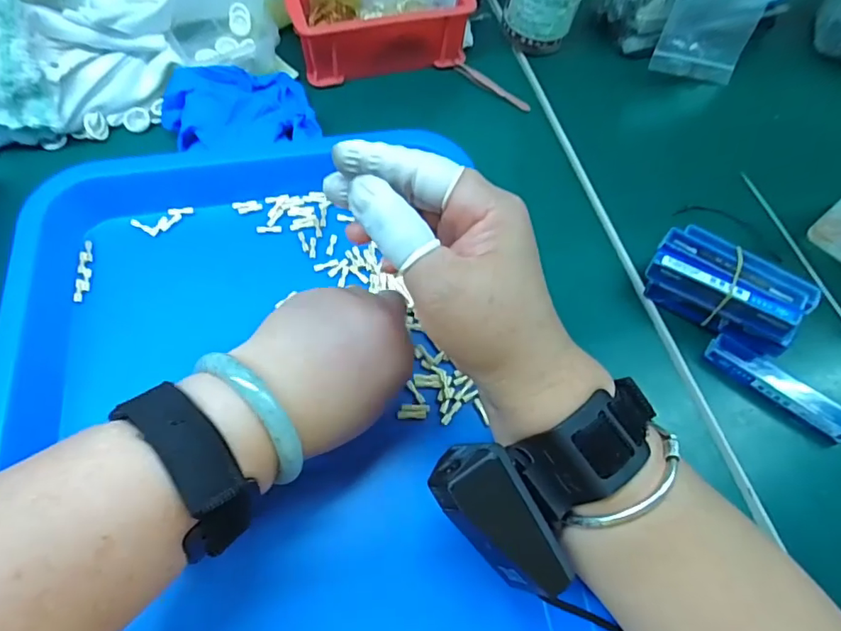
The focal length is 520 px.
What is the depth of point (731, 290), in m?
0.323
